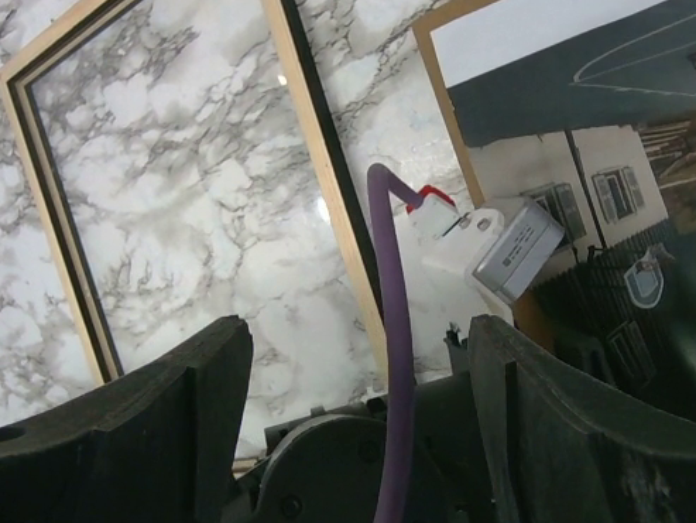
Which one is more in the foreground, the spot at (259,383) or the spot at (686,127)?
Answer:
spot at (686,127)
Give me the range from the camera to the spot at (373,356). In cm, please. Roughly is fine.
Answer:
41
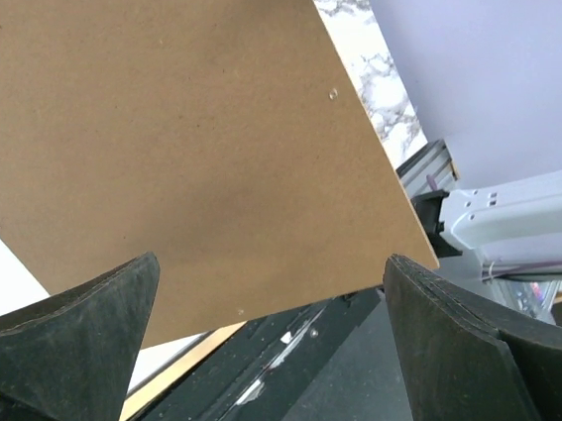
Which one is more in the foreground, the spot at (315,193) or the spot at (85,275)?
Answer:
spot at (315,193)
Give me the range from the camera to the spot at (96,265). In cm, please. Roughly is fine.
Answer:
30
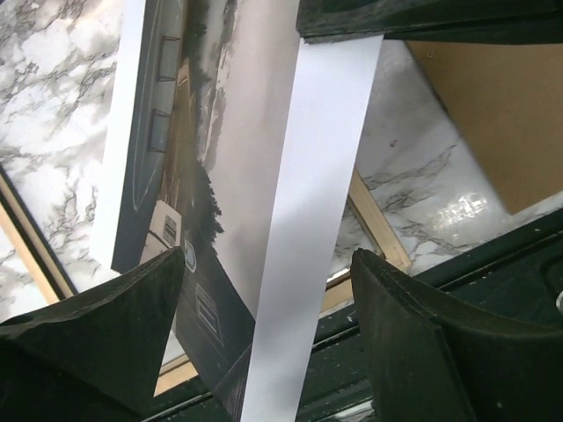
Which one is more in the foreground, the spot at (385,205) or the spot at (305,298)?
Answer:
spot at (305,298)
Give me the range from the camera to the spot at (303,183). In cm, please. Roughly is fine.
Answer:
14
